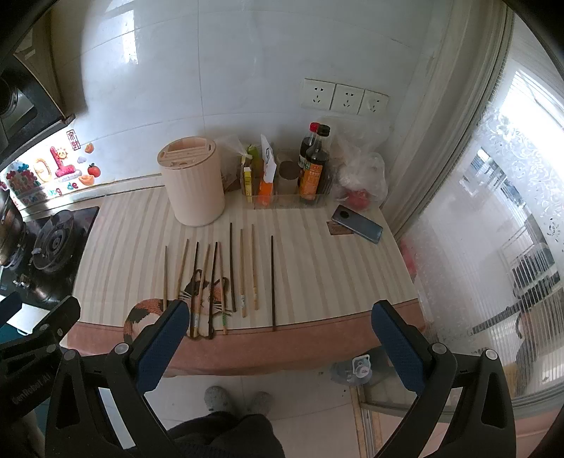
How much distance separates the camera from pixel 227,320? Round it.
42 cm
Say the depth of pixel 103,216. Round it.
52 cm
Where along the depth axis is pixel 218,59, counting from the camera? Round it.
35 cm
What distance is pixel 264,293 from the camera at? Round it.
46 cm
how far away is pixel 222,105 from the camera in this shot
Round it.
46 cm
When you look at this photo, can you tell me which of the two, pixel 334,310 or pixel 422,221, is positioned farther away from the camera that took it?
pixel 422,221
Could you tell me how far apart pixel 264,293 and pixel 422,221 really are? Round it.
55 cm
